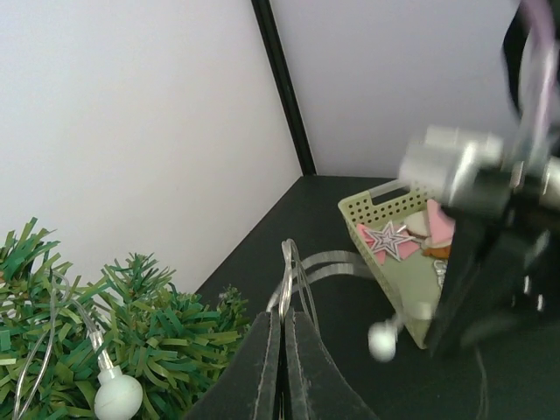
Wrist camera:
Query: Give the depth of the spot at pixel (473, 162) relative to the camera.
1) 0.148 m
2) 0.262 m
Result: 1
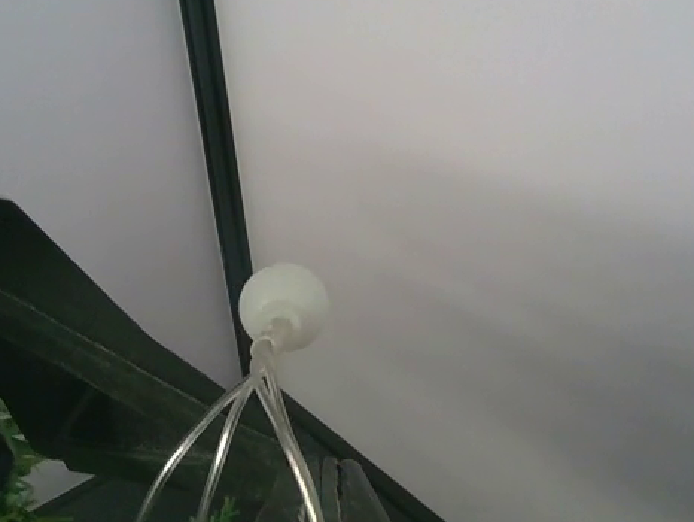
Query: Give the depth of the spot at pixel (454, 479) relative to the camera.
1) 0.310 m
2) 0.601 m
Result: 2
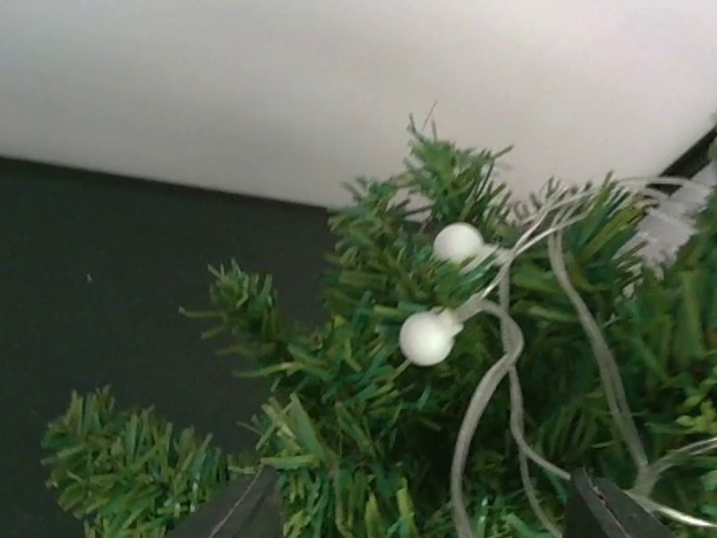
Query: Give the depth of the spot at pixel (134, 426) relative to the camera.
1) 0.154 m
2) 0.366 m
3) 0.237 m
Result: 3
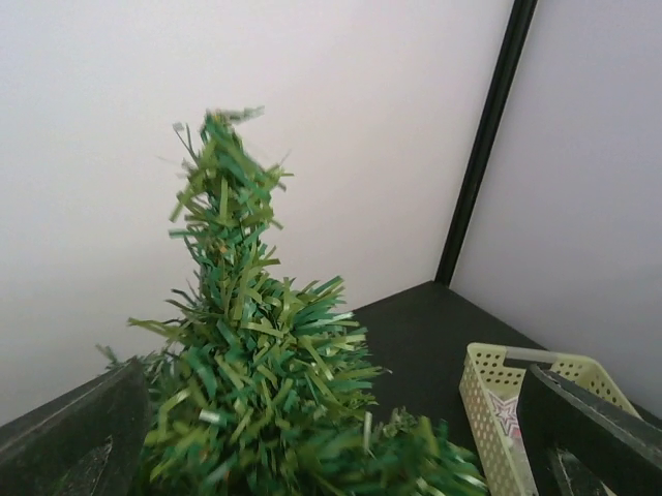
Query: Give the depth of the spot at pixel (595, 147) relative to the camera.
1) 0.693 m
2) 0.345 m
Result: 1
